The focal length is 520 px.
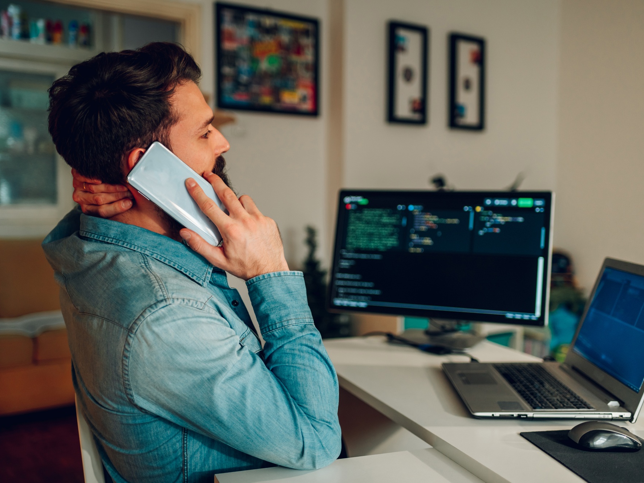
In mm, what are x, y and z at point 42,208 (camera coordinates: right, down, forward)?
(-1755, -209, 3306)

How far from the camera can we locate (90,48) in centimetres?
347

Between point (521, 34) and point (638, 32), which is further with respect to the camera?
point (521, 34)

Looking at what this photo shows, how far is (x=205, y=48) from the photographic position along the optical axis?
2.94m

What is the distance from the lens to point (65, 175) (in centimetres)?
339

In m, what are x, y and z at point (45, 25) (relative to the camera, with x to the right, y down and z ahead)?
(-1.72, -1.35, 3.29)

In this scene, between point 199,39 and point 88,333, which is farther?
point 199,39

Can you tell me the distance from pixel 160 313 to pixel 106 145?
0.32 m

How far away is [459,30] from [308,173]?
4.63 ft

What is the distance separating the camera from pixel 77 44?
341cm

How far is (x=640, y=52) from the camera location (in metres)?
3.07

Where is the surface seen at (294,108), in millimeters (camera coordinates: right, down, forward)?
(-165, -812, 3170)

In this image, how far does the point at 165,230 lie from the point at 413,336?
0.89 meters

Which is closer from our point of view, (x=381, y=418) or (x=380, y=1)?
(x=381, y=418)

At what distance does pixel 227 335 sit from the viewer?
745mm

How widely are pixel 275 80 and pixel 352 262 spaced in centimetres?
195

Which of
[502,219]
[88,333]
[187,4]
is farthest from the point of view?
[187,4]

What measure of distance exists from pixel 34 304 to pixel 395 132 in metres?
2.38

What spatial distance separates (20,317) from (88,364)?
2.60 m

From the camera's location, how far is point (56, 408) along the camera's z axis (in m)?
2.88

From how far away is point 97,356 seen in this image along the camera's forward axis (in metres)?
0.74

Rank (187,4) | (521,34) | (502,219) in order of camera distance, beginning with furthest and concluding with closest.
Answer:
(521,34)
(187,4)
(502,219)

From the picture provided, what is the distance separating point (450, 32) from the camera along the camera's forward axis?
340cm
